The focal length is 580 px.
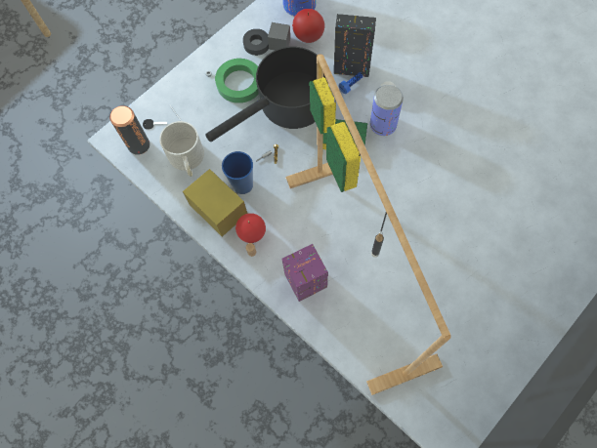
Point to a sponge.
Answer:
(342, 156)

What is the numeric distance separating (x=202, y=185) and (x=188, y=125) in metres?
0.161

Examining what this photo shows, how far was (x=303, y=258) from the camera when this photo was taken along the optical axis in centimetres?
117.3

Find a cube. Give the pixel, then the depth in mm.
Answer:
(278, 36), 1463 mm

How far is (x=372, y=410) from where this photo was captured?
1.798 m

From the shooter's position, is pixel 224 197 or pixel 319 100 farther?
pixel 224 197

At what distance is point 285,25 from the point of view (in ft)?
4.837

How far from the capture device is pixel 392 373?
118.2 cm

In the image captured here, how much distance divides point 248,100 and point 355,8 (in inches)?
15.54

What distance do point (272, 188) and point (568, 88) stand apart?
78.9cm

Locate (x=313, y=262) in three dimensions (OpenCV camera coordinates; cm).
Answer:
(3.0, 7.7, 116.9)

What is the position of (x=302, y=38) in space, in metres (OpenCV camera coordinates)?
(0.011, -0.466, 1.472)

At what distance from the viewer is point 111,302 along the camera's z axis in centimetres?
196.0

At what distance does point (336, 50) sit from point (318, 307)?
0.612 meters

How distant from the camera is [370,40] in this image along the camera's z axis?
4.391ft

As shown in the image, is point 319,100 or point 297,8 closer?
point 319,100

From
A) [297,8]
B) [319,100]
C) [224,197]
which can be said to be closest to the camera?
[319,100]

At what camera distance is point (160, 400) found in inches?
72.23

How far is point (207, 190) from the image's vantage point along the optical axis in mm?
1283

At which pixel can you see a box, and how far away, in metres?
(305, 272), 1.161 metres
